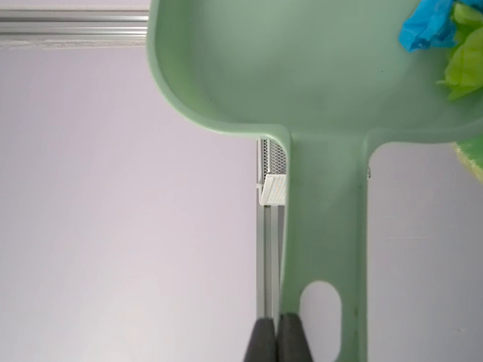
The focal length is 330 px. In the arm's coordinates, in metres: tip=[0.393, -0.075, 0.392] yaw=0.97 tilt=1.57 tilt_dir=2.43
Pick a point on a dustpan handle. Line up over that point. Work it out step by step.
Dustpan handle: at (339, 260)
Spot straight below the gripper: (346, 339)
Offset right in the image ≈ 0.020 m (as if seen from straight overhead; perspective puts the point's pixel left of the landing spot)
Offset up in the image ≈ 0.008 m
Image right, in the arm's axes = (cos(yaw), sin(yaw)) = (cos(0.97), sin(0.97)) = (0.565, 0.825)
Image up, in the arm's axes = (-sin(yaw), cos(yaw)) = (-0.825, 0.565)
Move = offset right * image right + offset up * image up = 0.020 * (0.565, 0.825) + 0.008 * (-0.825, 0.565) = (0.005, 0.021) m
New position = tip + move = (0.393, -0.075) + (0.005, 0.021) = (0.398, -0.054) m
Distance to move = sqrt(0.005^2 + 0.021^2) = 0.022 m
Lined up to begin with (within 0.02 m)? 0.022 >= 0.02, so no
